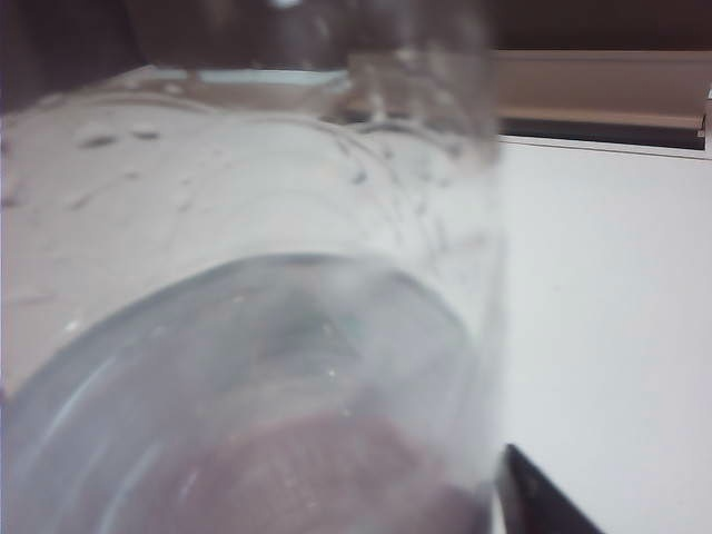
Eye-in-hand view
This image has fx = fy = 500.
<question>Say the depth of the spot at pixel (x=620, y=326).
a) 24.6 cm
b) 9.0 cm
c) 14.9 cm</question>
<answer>a) 24.6 cm</answer>
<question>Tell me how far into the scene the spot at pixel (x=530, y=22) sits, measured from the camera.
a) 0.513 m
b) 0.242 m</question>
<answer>a) 0.513 m</answer>
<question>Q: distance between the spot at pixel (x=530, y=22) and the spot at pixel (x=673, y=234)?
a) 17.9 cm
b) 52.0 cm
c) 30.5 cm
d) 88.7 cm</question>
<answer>c) 30.5 cm</answer>
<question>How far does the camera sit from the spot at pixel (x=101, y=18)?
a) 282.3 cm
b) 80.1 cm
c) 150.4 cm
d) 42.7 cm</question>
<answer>b) 80.1 cm</answer>
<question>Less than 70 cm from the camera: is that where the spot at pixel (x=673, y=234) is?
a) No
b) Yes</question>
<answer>b) Yes</answer>
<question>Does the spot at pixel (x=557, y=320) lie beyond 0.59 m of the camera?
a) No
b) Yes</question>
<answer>a) No</answer>
